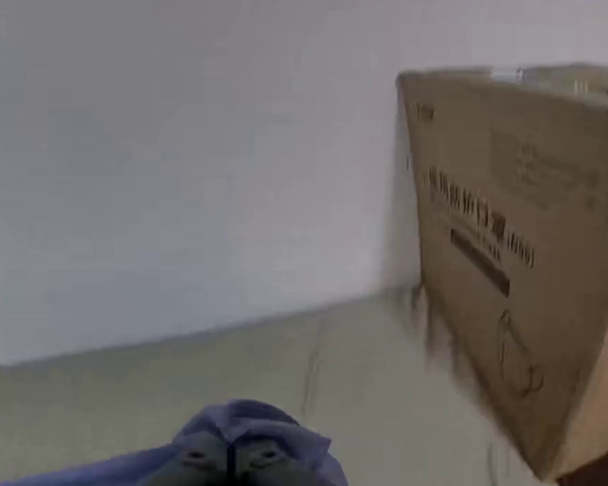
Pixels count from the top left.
Range to the spot at pixel 16,286? A rough figure will do. Tell me briefly.
=> Close to 34 inches.
What is the distance between the camera and the spot at pixel 527,377? A rough figure will do. Tell me briefly.
=> 20 inches or so.
Does the spot at pixel 16,446 sit beyond the 53 inches mark from the camera? Yes or no?
=> No
I need the actual distance from the spot at pixel 60,294 to the spot at pixel 323,272, not the on-screen one. A rough figure will do. Tell me briefly.
=> They're about 27 inches apart.
how far away is the spot at pixel 60,294 from the camera in this shot
A rough figure will do. Tell me briefly.
=> Its depth is about 35 inches.
